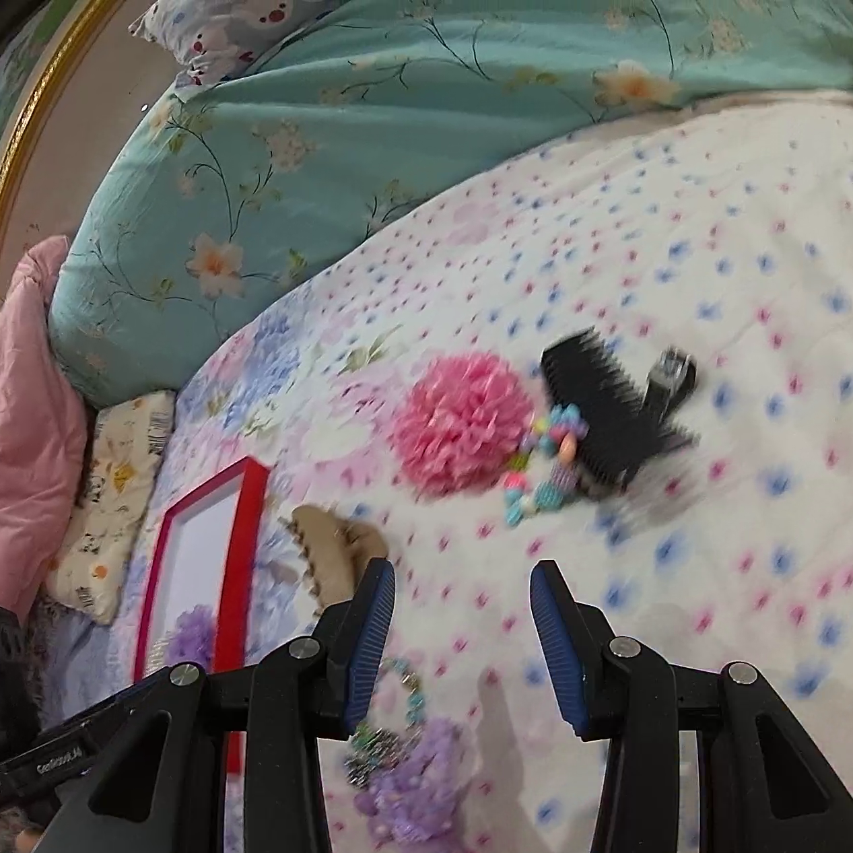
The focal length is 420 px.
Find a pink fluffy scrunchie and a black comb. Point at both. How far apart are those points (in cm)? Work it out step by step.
Pink fluffy scrunchie: at (460, 423), depth: about 22.8 cm
Black comb: at (625, 435), depth: about 17.3 cm
Difference in the image plane: about 7.3 cm
Depth difference = 22.8 - 17.3 = 5.5 cm
Total distance = sqrt(difference in the image plane^2 + depth difference^2) = sqrt(7.3^2 + 5.5^2) = 9.1 cm
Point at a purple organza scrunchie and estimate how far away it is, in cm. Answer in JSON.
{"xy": [408, 803], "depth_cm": 14.0}
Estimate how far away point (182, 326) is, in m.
0.53
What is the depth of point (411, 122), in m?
0.34
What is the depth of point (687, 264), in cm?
21.2
